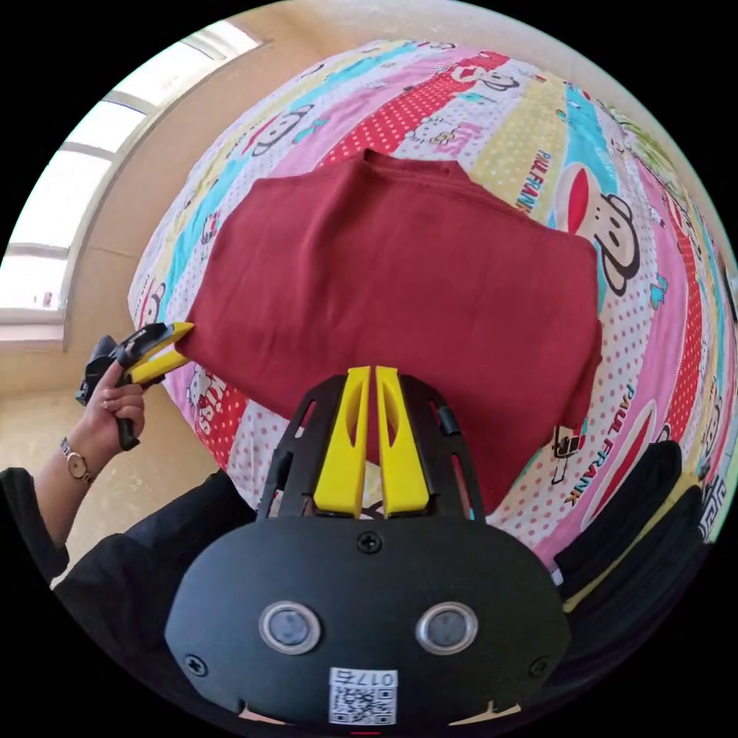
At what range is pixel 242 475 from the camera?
0.282 m

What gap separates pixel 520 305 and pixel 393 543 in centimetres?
20.8

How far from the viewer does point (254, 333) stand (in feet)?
0.766

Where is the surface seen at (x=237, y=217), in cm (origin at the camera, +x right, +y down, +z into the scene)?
(-20.8, -25.4, 24.9)

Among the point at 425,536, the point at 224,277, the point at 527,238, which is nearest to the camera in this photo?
the point at 425,536

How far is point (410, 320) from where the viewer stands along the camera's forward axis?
0.192 metres

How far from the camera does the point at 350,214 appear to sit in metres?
0.199

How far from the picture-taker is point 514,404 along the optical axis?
0.167 meters

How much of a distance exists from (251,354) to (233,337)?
0.040 meters

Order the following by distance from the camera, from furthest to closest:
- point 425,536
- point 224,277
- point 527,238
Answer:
point 224,277 > point 527,238 > point 425,536

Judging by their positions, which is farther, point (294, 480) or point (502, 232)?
point (502, 232)

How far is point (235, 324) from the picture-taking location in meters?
0.240

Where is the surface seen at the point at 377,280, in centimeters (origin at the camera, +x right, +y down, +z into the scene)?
(1.0, -9.2, 19.7)

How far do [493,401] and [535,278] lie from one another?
0.414 ft

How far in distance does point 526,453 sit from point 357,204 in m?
0.321

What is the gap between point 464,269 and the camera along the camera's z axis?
174 mm

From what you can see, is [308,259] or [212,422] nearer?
[308,259]

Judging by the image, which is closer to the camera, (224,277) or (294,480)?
(294,480)

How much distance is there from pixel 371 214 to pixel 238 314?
20.2 cm

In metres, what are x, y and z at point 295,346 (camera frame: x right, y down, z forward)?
(-0.078, -0.032, 0.224)

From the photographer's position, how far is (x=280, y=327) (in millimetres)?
225

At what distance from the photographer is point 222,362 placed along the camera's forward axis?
249mm

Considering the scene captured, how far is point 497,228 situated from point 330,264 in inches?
7.19
